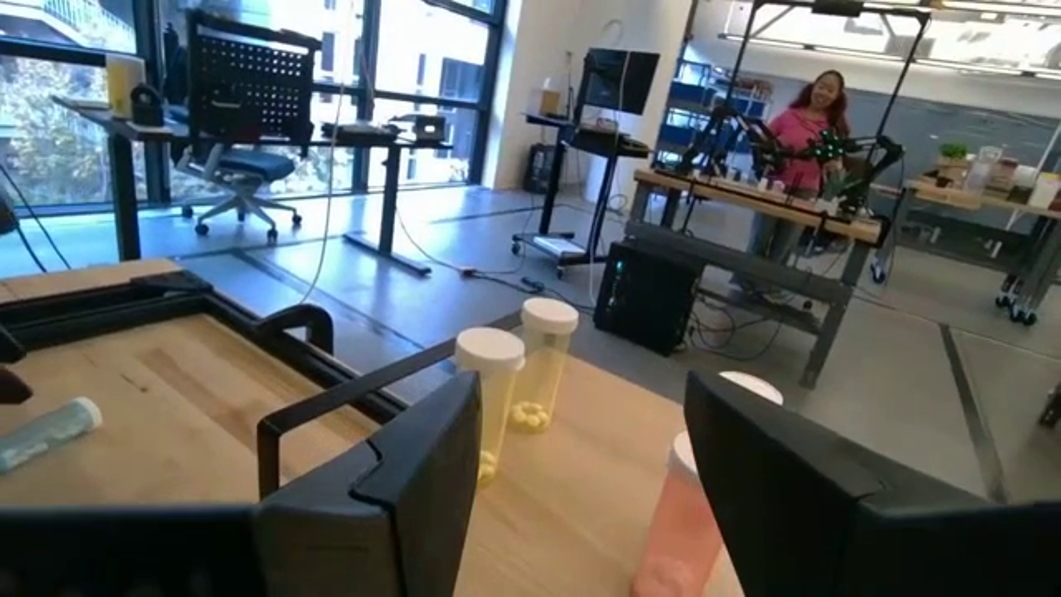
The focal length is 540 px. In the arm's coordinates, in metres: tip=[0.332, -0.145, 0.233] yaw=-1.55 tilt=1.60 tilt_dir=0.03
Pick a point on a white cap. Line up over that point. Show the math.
White cap: pixel (551, 315)
Going straight down, the gripper lands: below the picture
Error right in the picture ≈ 0.000 m
Error up in the picture ≈ 0.134 m
Picture right, in the arm's axes = (cos(yaw), sin(yaw)) = (cos(-1.55), sin(-1.55)) = (0.021, -1.000)
Picture up, in the arm's axes = (-sin(yaw), cos(yaw)) = (1.000, 0.021)
Move = error right × picture right + error up × picture up = 0.000 × (0.021, -1.000) + 0.134 × (1.000, 0.021) = (0.134, 0.003) m
Goal = tip + move = (0.332, -0.145) + (0.134, 0.003) = (0.466, -0.142) m
Distance to move = √(0.134² + 0.003²) = 0.134 m
Lined up before moving (within 0.02 m)? 0.134 ≥ 0.02, so no
